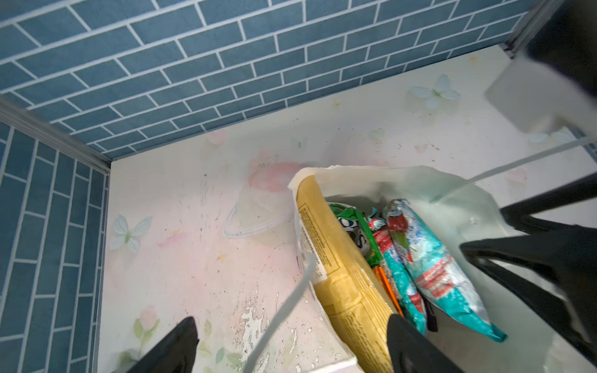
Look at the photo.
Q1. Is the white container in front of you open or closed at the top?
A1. Open.

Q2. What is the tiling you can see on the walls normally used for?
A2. It covers walls to protect them and make them easy to wipe clean.

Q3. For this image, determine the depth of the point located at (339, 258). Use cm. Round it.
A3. Approx. 19 cm.

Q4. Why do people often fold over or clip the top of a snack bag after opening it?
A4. It keeps out air and moisture so the food stays fresh and crisp for longer.

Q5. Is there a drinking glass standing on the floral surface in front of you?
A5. No, there isn't.

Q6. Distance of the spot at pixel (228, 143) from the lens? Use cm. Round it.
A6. Approx. 57 cm.

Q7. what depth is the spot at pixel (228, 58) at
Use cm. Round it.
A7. Approx. 46 cm.

